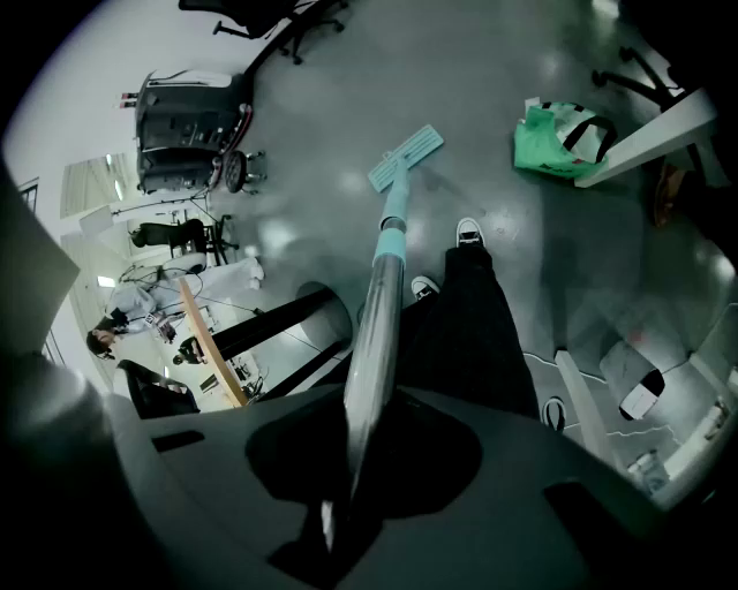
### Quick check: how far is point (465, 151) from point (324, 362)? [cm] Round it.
136

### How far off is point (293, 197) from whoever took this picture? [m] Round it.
1.02

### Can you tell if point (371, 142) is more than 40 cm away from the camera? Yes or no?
Yes.

